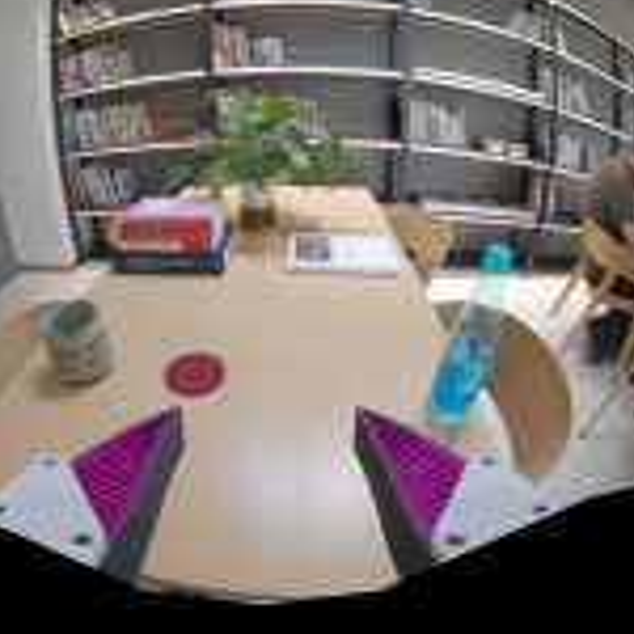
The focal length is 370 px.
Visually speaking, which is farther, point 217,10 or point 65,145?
point 65,145

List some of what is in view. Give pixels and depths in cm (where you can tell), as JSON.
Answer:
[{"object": "red box", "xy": [171, 226], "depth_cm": 68.4}, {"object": "open book", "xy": [340, 251], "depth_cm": 81.0}, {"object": "small dark red round coaster", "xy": [196, 374], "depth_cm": 49.4}, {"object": "potted plant", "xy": [259, 141], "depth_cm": 73.4}, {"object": "wooden table", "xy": [276, 340], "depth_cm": 57.4}, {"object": "person", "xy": [623, 221]}]

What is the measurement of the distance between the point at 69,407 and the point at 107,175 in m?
2.192

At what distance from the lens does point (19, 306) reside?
1.785m

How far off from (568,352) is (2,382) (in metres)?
2.358

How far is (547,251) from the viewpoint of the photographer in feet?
8.691

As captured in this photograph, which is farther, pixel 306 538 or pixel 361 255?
pixel 361 255

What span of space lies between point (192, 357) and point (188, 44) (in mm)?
2180

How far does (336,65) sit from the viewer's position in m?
1.867

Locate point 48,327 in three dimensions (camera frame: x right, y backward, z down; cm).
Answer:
(-37.7, -42.6, 2.7)

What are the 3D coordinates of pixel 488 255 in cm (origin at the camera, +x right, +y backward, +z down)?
(17.8, -34.7, -5.7)

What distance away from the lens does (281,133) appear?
73.2 cm

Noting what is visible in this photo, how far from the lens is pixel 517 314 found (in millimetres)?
2003

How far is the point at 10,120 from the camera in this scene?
59.58 inches

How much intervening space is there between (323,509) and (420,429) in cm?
16.2

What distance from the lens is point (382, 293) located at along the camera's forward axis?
2.324ft

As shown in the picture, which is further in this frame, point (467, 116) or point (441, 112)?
point (467, 116)

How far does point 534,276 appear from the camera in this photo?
2424mm
